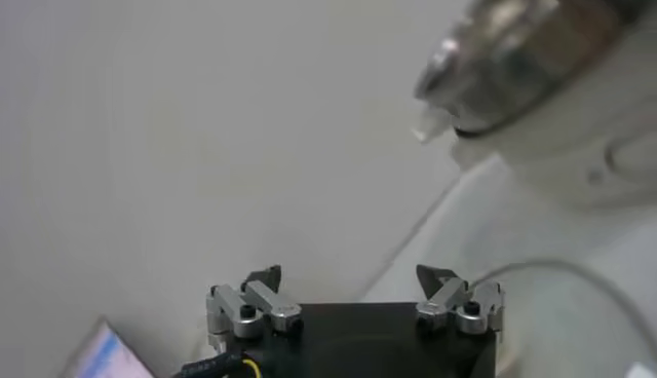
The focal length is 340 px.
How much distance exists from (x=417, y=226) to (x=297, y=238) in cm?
26.4

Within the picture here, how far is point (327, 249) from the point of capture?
0.754 meters

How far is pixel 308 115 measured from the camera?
2.298 feet

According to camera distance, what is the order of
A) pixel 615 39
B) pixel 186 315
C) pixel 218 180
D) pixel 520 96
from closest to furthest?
pixel 615 39 < pixel 520 96 < pixel 218 180 < pixel 186 315

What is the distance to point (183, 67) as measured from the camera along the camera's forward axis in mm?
691

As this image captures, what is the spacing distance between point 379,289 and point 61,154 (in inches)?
29.34

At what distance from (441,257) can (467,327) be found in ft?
1.455

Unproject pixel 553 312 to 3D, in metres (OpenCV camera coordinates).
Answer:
(0.220, 0.115, 0.328)

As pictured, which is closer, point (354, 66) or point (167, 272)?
point (354, 66)

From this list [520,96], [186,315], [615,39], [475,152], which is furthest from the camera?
[186,315]

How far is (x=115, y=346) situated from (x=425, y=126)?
82.2 cm

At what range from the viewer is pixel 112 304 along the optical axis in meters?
0.789

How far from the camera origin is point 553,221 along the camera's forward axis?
398mm

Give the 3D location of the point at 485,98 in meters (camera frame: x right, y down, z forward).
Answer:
(0.145, -0.089, 0.312)

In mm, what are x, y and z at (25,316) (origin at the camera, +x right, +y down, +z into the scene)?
(-722, 290, 799)

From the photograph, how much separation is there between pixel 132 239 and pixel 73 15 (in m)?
0.477

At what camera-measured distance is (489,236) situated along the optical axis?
49.4 cm

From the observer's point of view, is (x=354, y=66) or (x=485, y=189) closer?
(x=485, y=189)

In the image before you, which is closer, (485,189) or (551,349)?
(551,349)

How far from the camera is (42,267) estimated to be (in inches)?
30.44

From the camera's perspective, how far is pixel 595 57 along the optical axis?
0.819 feet

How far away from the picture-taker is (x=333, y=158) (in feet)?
2.349

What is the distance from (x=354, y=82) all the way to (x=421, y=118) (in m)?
0.316
